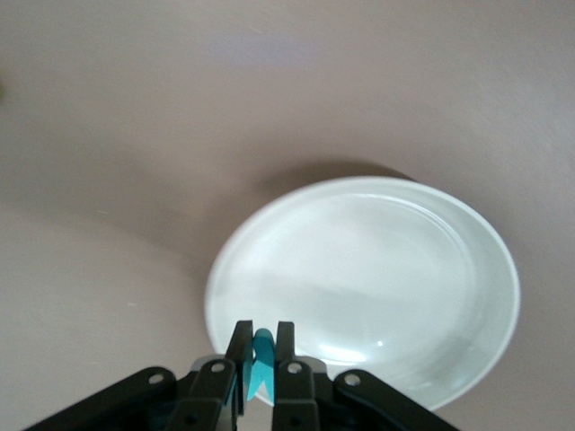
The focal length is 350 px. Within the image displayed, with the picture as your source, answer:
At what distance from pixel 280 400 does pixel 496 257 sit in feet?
0.560

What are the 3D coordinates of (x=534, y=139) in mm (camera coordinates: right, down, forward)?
(142, -45, 200)

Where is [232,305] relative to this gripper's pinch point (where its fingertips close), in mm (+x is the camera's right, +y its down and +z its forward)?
(-29, 1, 75)

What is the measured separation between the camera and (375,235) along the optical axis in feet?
0.724

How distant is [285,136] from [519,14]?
13.5 centimetres

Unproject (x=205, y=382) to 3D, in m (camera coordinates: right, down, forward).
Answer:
(-0.027, 0.053, 0.110)

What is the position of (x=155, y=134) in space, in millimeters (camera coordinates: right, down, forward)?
(-80, -49, 207)

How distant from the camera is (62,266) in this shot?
24.7cm

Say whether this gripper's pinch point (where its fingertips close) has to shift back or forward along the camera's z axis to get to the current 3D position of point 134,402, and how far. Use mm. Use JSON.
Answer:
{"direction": "back", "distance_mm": 64}

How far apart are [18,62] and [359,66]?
191 mm

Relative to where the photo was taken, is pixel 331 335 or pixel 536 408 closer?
pixel 331 335

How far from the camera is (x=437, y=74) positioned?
0.188 m

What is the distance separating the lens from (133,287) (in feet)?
0.825

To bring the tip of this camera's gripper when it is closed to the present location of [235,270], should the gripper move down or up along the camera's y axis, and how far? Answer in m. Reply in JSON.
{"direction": "up", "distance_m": 0.025}

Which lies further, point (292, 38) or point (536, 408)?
point (536, 408)

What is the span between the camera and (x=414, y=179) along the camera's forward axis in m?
0.211

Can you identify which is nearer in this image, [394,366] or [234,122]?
[234,122]

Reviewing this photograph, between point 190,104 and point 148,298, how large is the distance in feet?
0.473

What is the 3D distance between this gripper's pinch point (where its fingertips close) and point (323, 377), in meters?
0.049

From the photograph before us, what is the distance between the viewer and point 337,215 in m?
0.214

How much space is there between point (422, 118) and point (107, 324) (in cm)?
26.6

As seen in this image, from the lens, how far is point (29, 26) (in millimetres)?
187

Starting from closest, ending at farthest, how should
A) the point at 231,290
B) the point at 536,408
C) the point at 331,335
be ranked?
the point at 231,290, the point at 331,335, the point at 536,408

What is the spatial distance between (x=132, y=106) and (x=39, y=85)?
5.4cm

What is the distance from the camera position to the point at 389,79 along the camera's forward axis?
0.190 m

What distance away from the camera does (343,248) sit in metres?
0.225

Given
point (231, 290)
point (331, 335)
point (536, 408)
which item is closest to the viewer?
point (231, 290)
